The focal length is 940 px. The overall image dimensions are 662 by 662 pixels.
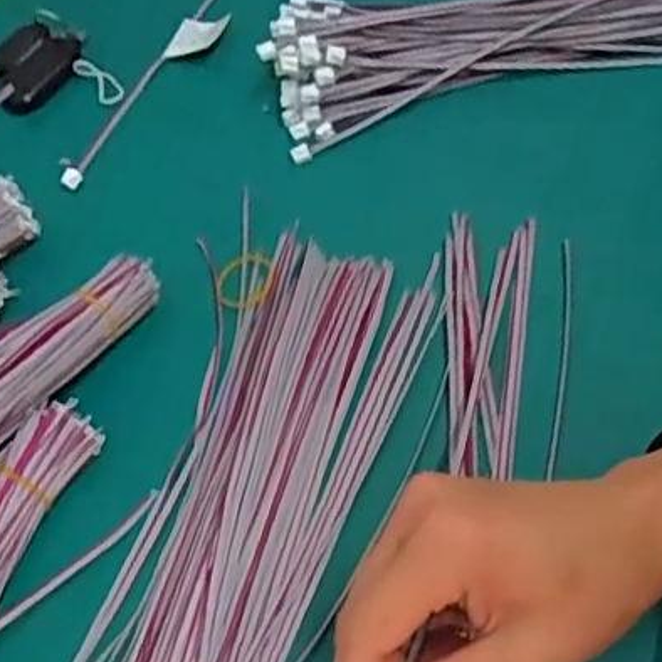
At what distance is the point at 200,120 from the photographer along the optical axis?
56.3cm

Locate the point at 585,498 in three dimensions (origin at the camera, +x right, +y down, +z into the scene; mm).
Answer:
(85, 57, 311)

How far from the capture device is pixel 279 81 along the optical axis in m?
0.55

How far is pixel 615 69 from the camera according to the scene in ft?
1.82

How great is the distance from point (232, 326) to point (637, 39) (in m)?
0.28

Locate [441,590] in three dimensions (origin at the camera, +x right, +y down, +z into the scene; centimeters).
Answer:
(3.4, 8.0, 28.0)

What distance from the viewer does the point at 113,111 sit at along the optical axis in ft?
1.89

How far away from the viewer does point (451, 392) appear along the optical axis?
1.454 feet

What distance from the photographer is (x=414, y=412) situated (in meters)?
0.44

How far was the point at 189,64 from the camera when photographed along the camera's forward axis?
1.908 ft

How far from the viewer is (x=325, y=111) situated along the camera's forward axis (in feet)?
1.78

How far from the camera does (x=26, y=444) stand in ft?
1.40

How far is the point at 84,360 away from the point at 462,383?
182 millimetres

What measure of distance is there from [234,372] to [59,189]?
0.17 metres

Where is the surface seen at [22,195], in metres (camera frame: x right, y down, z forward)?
(-0.170, -0.072, 0.532)
